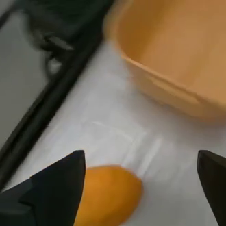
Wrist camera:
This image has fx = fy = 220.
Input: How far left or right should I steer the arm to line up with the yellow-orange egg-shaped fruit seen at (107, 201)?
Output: Estimate: 2.1 cm to the left.
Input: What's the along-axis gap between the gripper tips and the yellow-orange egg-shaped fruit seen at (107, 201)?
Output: 3.6 cm.
